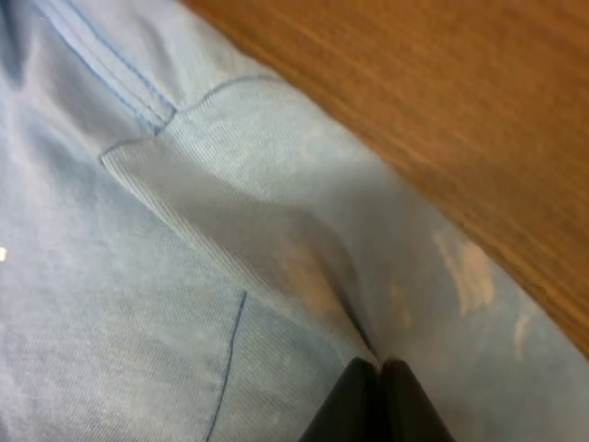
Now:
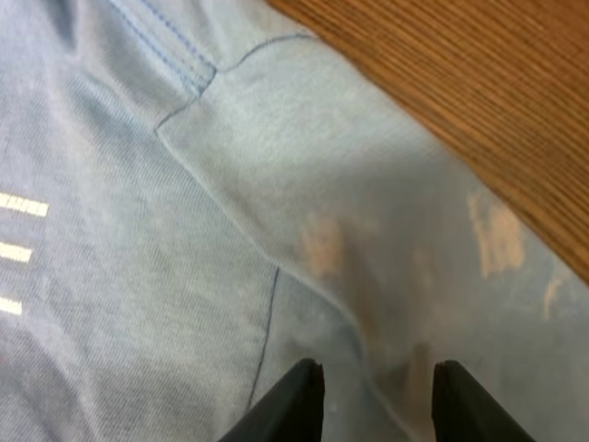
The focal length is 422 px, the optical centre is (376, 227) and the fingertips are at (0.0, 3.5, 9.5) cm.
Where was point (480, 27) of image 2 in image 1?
[446, 67]
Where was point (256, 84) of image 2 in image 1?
[218, 123]
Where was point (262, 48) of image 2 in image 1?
[224, 88]
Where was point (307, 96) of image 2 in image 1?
[271, 134]
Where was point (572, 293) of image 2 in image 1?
[541, 330]
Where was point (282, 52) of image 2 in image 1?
[246, 91]
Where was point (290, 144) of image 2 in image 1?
[254, 181]
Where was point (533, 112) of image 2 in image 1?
[499, 150]
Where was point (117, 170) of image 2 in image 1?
[78, 213]
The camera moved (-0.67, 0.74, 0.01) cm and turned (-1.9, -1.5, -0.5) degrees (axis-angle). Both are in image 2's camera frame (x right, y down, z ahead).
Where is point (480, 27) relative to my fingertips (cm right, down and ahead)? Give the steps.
Same point in image 1: (446, 67)
Lens distortion: small
Without the rotation = (446, 67) rotated by (1.9, 1.5, 0.5) degrees = (460, 51)
Parallax in y = 51 - 27 = 24 px
Pixels from centre = 51 - 227 = -176 px
Depth = (focal length * move down - pixels from centre * move ahead) / parallax = (422 * 0.74 - (-176) * 0.01) / 24 = (312.28 - (-1.76)) / 24 = 314.04 / 24 = 13.1 cm
Right of the camera = (x - centre x) * depth / focal length = (480 - 376) * 13.1 / 422 = 3.2 cm
Down from the camera = (y - centre y) * depth / focal length = (27 - 227) * 13.1 / 422 = -6.2 cm
Offset = (right, down, depth) - fingertips = (3.2, -6.2, 13.1) - (0.0, 3.5, 9.5) = (3.2, -9.7, 3.6) cm
Would the fingertips close on that exact spot? no
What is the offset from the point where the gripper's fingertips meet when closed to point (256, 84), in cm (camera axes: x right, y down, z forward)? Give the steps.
Same point in image 1: (218, 123)
Lens distortion: small
Without the rotation = (218, 123) rotated by (1.9, 1.5, 0.5) degrees = (230, 108)
Parallax in x = 230 - 256 = -26 px
Pixels from centre = 230 - 376 = -146 px
Depth = (focal length * move right - pixels from centre * move ahead) / parallax = (422 * (-0.67) - (-146) * 0.01) / (-26) = (-282.74 - (-1.46)) / (-26) = -281.28 / (-26) = 10.8 cm
Right of the camera = (x - centre x) * depth / focal length = (256 - 376) * 10.8 / 422 = -3.1 cm
Down from the camera = (y - centre y) * depth / focal length = (84 - 227) * 10.8 / 422 = -3.7 cm
Offset = (right, down, depth) - fingertips = (-3.1, -3.7, 10.8) - (0.0, 3.5, 9.5) = (-3.1, -7.2, 1.3) cm
Would the fingertips close on that exact spot? no
